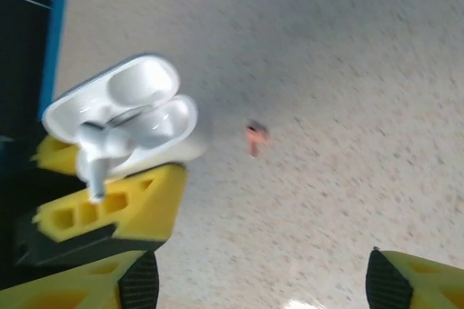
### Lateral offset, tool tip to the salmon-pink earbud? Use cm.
Left: 0.3 centimeters.

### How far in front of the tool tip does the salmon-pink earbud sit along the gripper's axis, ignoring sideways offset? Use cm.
Approximately 24.9 centimeters.

